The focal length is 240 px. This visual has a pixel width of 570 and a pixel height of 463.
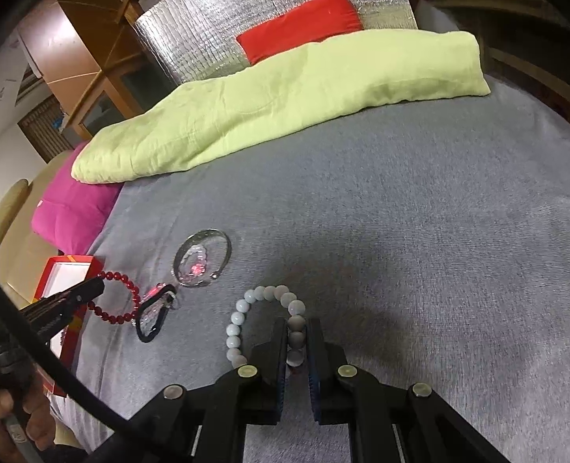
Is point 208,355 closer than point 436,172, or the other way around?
point 208,355

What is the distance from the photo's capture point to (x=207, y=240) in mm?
245

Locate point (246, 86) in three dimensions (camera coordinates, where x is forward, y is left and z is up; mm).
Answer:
(349, 65, 244)

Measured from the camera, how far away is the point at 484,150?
0.172 meters

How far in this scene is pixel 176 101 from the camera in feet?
1.797

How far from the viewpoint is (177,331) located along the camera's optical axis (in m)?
0.182

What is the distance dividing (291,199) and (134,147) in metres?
0.381

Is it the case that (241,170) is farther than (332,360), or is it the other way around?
(241,170)

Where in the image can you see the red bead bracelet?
(131, 294)

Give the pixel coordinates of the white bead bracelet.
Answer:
(241, 305)

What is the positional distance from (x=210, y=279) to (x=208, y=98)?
33.3cm

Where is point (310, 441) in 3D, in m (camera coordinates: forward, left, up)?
(0.093, -0.013, -0.112)

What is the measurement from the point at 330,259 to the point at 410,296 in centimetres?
6.2

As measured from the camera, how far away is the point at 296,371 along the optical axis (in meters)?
0.119

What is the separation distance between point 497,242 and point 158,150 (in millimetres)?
489

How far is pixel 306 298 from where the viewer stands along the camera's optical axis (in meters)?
0.155

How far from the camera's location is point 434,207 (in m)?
0.159

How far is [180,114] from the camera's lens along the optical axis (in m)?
0.383

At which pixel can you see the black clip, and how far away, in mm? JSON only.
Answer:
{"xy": [151, 322], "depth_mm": 208}

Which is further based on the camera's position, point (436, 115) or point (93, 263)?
point (93, 263)
